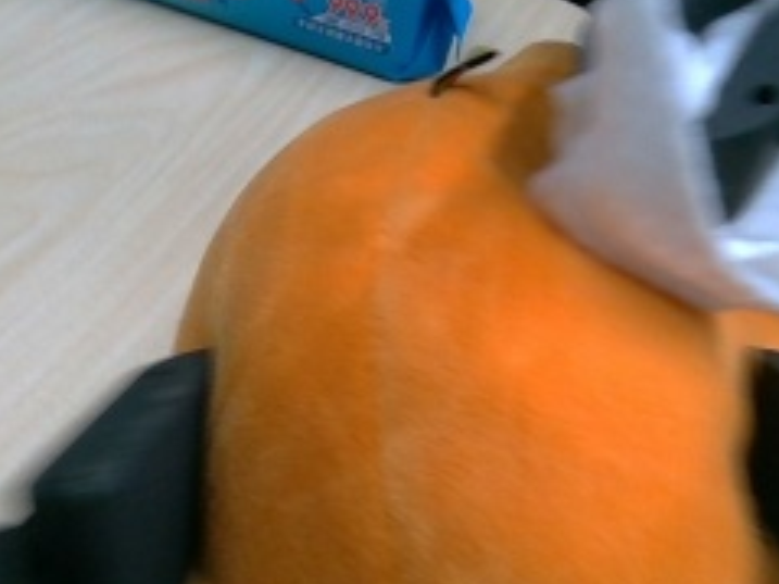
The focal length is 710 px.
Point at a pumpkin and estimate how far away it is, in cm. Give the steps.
Position in the image: (457, 422)
Endpoints: (216, 388), (748, 388)
Size in the image = 748 - 216 = 532 px
Actual size ≈ 6.4 cm
Depth = focal length × actual size / size in the image = 710 × 6.4 / 532 = 8.5 cm
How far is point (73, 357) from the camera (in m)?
0.169
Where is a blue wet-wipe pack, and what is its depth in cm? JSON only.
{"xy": [366, 8], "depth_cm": 27.6}
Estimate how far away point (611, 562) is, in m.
0.079
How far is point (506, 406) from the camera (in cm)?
7.9
